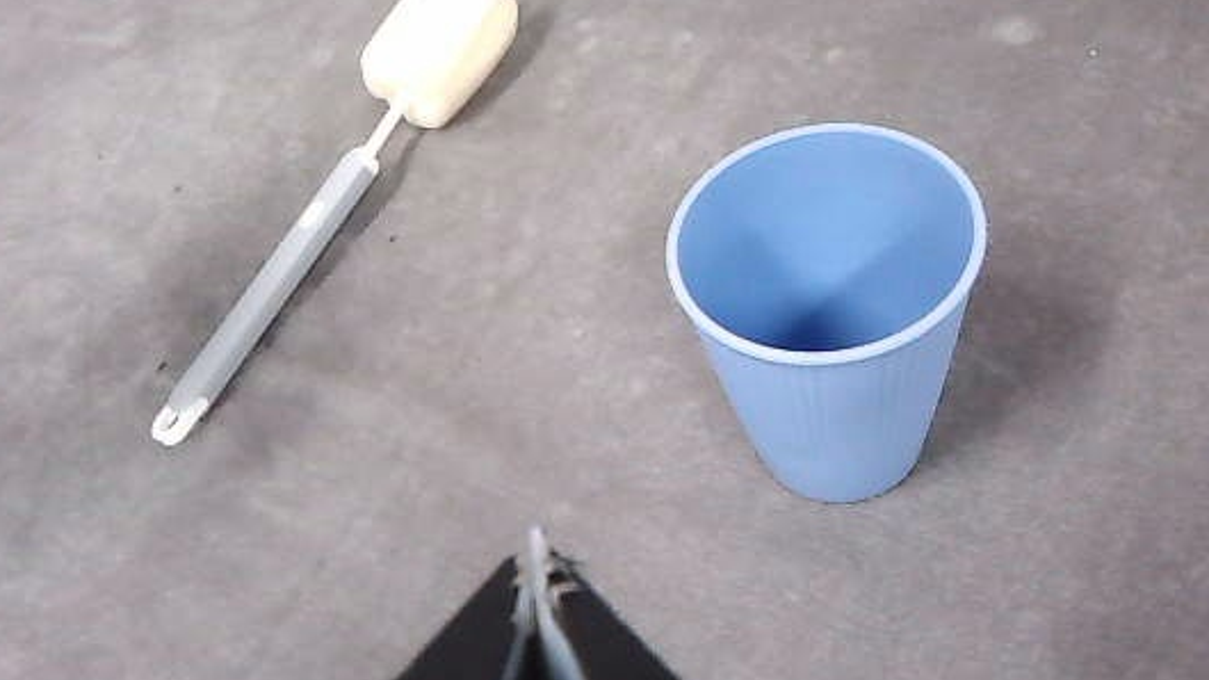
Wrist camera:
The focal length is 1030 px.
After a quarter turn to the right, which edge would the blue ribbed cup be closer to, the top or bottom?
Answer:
bottom
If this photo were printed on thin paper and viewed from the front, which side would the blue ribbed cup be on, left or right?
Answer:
right
